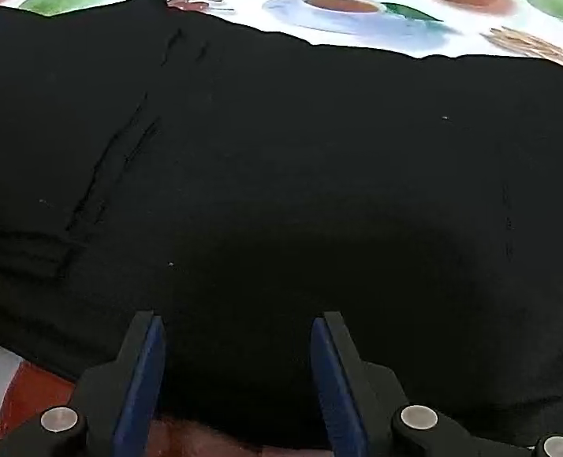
- I'd like the distance from the camera to the spot at (5,398). Give it in millimetres. Return JSON.
- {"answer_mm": 129}
- How far does the camera sit from the spot at (207,102)? Give it in millimetres. Return JSON.
- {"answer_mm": 212}
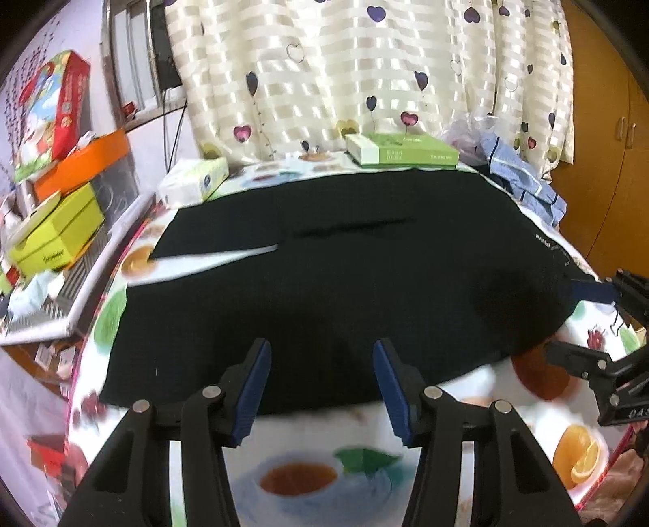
- I'd like the distance from the camera to the spot at (467,308). Give it in millimetres. Return JSON.
- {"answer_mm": 201}
- How far does the camera sit from the spot at (385,459)? Give it in millimetres. Return JSON.
- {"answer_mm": 131}
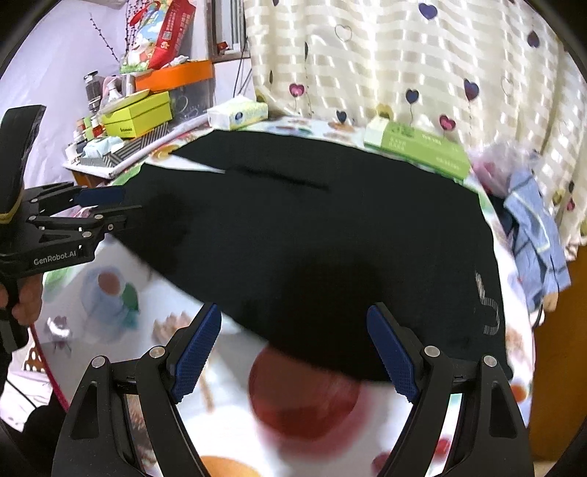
- I'd like the distance from the camera to the spot at (222,371). Give it in millimetres. Return JSON.
- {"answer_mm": 146}
- How far does the camera sit from the spot at (356,145)? Give it in millimetres. Return JSON.
- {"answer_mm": 433}
